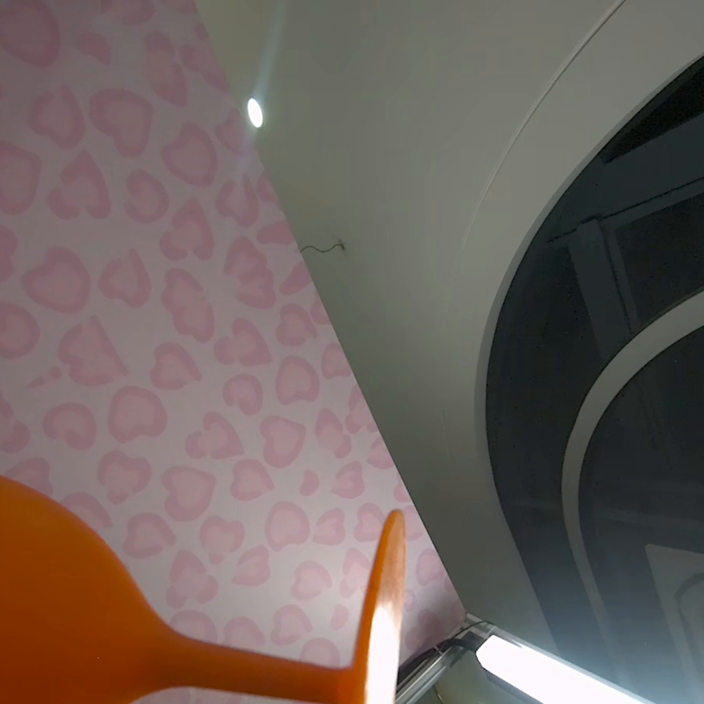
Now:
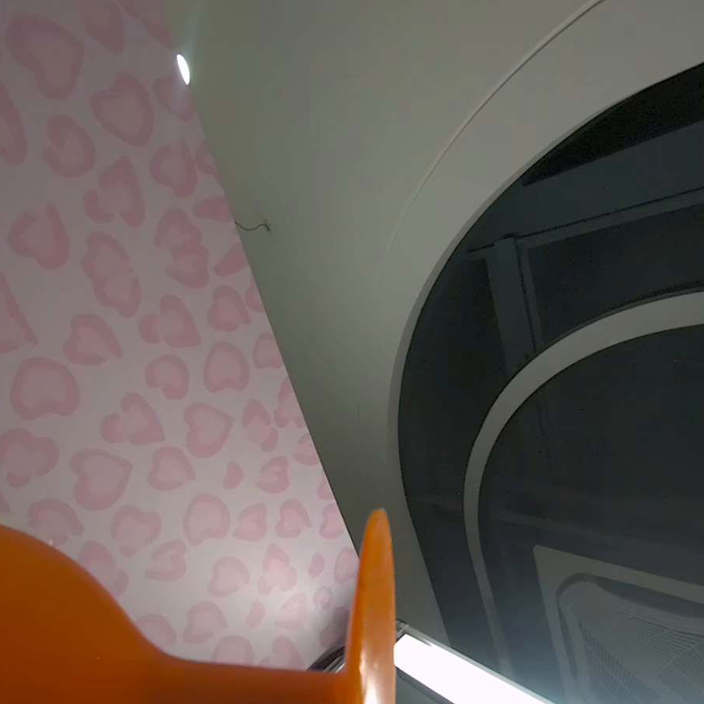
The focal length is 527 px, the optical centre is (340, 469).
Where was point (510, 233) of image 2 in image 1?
[593, 215]
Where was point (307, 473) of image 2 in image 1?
[382, 476]
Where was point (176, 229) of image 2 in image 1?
[243, 256]
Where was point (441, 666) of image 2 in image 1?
[529, 668]
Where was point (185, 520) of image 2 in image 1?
[267, 527]
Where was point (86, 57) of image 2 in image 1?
[156, 115]
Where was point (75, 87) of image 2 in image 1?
[148, 143]
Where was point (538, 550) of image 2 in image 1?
[651, 550]
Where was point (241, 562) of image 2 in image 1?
[322, 566]
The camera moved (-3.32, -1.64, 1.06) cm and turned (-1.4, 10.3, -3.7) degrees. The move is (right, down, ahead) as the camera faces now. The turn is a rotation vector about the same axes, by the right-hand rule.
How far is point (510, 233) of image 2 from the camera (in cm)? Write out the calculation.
In image 1: (593, 215)
Lens distortion: small, but non-square pixels can throw off triangulation
Depth by eye ≈ 213.9 cm
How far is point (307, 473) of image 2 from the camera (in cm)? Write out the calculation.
In image 1: (382, 476)
Lens distortion: small
Corrected for the turn = (382, 476) rotated by (1.4, -10.3, 3.7) degrees = (287, 463)
Disparity in x = 287 - 307 = -20 px
Pixels from centre = 287 - 340 = -53 px
Depth = (focal length × move right - pixels from centre × move ahead) / disparity = (527 × (-3.32) - (-53) × 1.06) / (-20) = (-1749.64 - (-56.18)) / (-20) = -1693.46 / (-20) = 84.7 cm
